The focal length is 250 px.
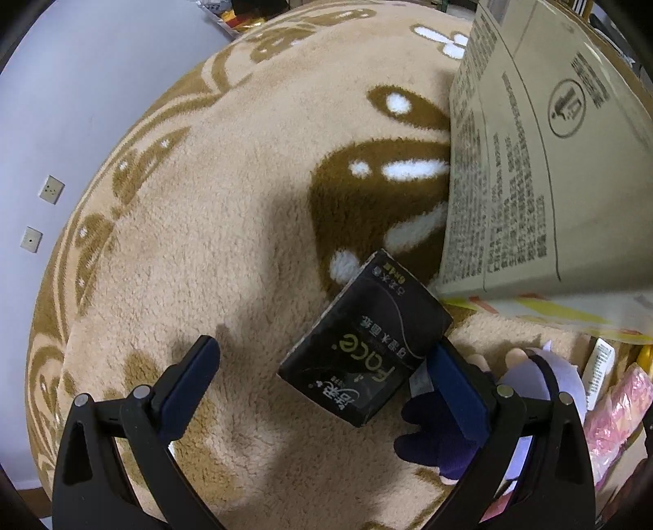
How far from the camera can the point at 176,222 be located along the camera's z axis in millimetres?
132

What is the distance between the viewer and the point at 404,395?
10.5cm

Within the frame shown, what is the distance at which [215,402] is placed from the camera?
4.30 inches

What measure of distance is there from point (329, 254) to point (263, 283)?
0.04 m

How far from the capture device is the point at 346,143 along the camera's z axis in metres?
0.13

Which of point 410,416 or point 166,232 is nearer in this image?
point 410,416

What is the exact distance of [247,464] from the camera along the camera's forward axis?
0.10 metres

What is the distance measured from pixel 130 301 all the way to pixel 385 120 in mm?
194

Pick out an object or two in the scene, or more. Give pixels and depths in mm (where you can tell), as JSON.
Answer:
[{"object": "black tissue pack", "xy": [367, 347], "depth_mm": 90}, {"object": "purple plush", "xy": [531, 379]}, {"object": "carpet", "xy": [204, 245], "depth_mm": 127}]

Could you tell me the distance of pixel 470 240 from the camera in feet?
0.26

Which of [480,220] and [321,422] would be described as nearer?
[480,220]

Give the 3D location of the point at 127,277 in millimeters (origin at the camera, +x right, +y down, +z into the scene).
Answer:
(-129, 7, 129)

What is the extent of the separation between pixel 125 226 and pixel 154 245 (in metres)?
0.04

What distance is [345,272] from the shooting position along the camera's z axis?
11.6 centimetres

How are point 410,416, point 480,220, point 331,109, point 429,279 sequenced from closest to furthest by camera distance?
point 480,220 < point 410,416 < point 429,279 < point 331,109

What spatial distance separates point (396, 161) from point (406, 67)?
10.0 centimetres

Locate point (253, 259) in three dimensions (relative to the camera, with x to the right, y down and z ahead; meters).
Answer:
(-0.035, -0.004, 0.123)

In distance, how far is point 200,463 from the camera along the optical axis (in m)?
0.10
